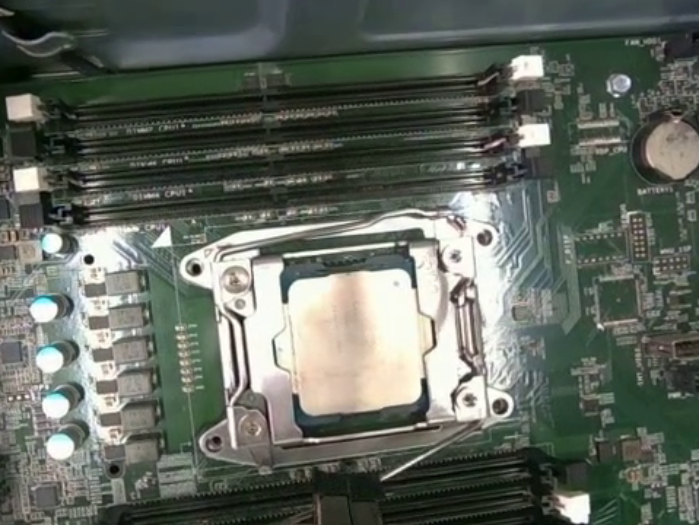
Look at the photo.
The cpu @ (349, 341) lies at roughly eighteen centimetres from the camera.
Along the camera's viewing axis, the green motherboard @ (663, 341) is twenty centimetres out.
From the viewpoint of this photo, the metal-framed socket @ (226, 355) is eighteen centimetres away.
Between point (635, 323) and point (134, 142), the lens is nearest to point (134, 142).
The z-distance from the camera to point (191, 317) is eighteen centimetres.
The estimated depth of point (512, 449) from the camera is twenty centimetres.
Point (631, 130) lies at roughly twenty-one centimetres from the camera.
